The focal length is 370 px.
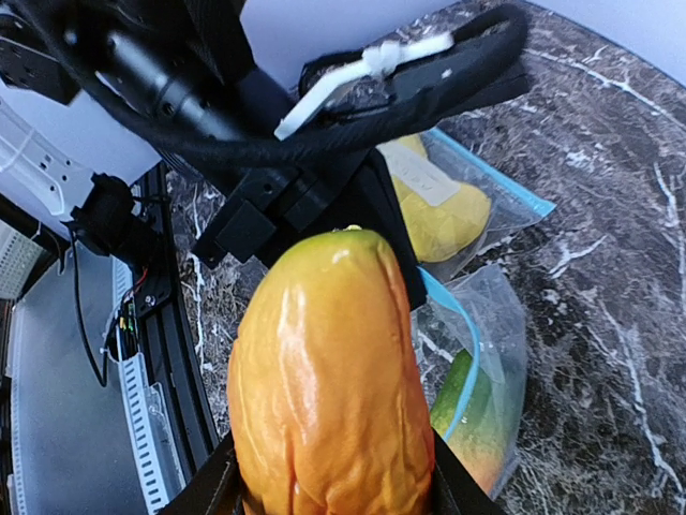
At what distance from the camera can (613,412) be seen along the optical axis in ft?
0.681

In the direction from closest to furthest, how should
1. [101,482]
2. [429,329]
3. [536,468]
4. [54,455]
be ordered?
[536,468] < [429,329] < [101,482] < [54,455]

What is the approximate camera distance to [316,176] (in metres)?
0.121

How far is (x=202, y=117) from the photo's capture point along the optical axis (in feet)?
0.446

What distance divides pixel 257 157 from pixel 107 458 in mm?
447

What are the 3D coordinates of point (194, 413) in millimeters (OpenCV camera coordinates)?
(-144, 161, 341)

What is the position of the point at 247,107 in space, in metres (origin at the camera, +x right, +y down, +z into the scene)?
(-0.035, -0.061, 0.138)

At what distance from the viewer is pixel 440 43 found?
0.103 meters

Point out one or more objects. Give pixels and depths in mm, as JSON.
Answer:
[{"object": "orange fruit", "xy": [327, 354], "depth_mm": 59}]

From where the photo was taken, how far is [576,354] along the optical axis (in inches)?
9.49

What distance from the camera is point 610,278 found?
0.254 metres

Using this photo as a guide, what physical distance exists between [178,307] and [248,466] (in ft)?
1.303

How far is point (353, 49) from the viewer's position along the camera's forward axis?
0.567m

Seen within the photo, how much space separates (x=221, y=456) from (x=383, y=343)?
0.150 feet

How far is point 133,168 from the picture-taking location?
23.61 inches

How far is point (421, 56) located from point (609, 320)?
0.266 meters

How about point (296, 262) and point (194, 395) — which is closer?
point (296, 262)

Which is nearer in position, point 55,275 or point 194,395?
point 194,395
